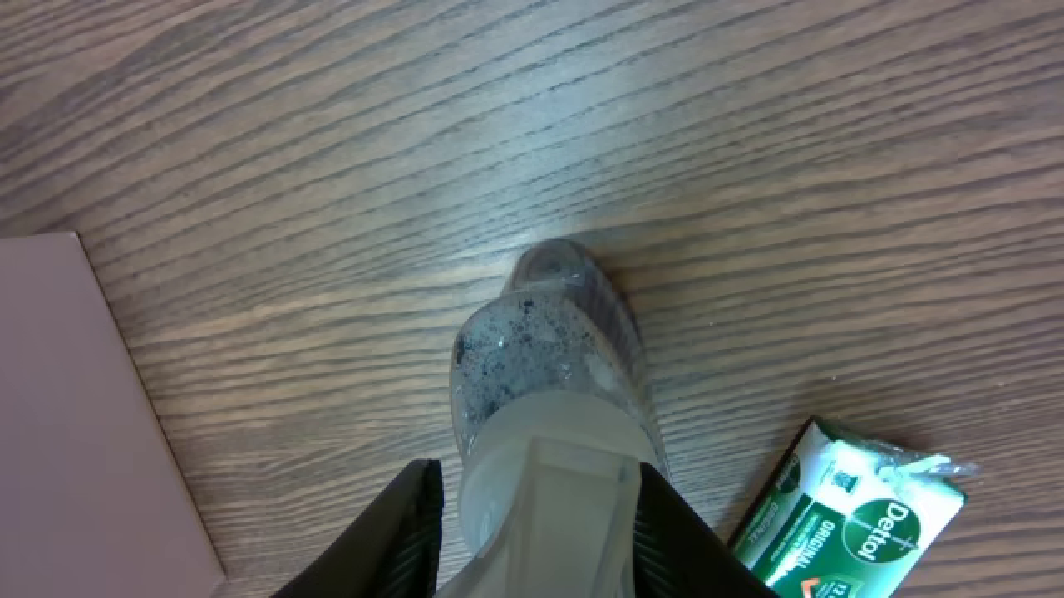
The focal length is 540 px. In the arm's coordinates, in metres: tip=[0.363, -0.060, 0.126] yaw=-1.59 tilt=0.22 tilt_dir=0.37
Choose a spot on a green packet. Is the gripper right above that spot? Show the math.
Green packet: pixel (858, 504)
Going straight down, the gripper lands at: (555, 306)
Offset right in the image: about 0.117 m
Offset up in the image: about -0.067 m
Image right, in the arm's axes = (cos(yaw), sin(yaw)) = (cos(-1.59), sin(-1.59)) = (-0.019, -1.000)
Image up, in the arm's axes = (-sin(yaw), cos(yaw)) = (1.000, -0.019)
Move = offset right * image right + offset up * image up = 0.117 * (-0.019, -1.000) + (-0.067) * (1.000, -0.019) = (-0.069, -0.116) m
New position = tip + move = (0.363, -0.060) + (-0.069, -0.116) = (0.294, -0.176) m
Distance to move = sqrt((-0.069)^2 + (-0.116)^2) = 0.135 m
Lined up (within 0.02 m)? 0.135 >= 0.02, so no
